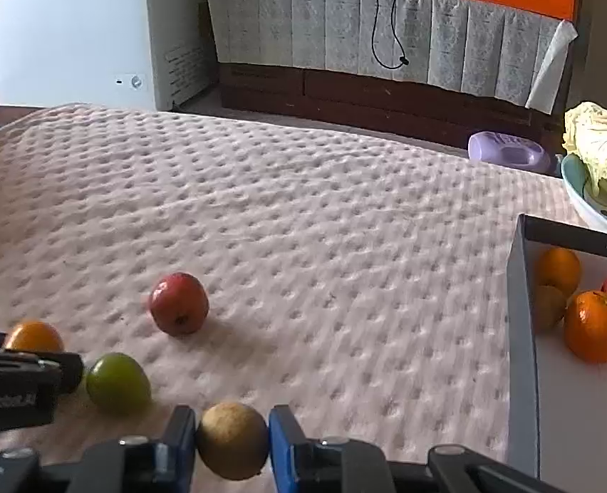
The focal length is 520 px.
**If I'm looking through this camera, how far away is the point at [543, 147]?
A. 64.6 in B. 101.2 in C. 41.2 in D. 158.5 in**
A

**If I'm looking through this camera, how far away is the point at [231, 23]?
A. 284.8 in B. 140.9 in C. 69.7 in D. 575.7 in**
C

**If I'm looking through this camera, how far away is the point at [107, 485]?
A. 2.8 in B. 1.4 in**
A

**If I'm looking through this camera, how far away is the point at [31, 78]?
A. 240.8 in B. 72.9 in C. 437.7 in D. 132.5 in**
B

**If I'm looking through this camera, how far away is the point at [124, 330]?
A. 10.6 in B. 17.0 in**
A

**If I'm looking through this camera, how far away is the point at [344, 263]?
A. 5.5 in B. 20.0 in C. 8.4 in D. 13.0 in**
D

